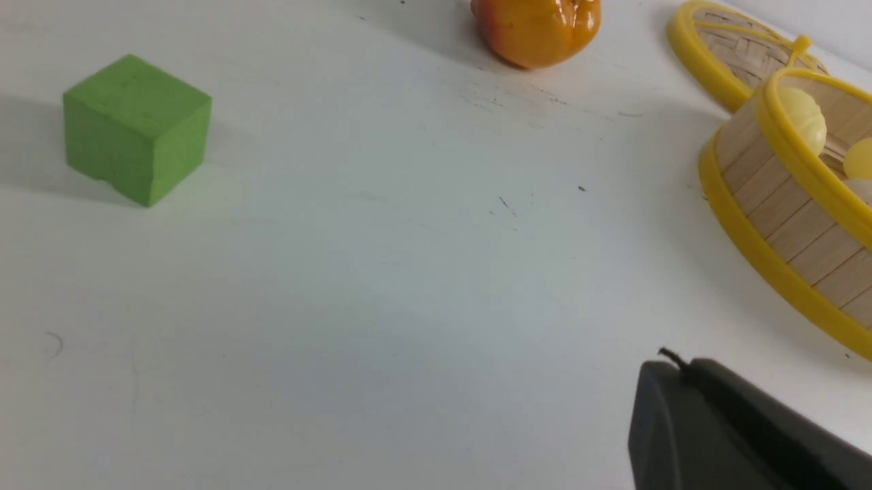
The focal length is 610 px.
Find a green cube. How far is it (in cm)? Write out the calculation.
Location: (135, 129)
Edges: (65, 91), (201, 163)
Span in the image = √((201 − 65)² + (163 − 91)²) = 154 px
Actual span ≈ 5.5 cm
Distance = focal length × actual span / span in the image = 610 × 5.5 / 154 = 21.8 cm
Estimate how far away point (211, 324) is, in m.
0.21
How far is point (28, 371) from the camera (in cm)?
17.9
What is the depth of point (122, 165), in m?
0.22
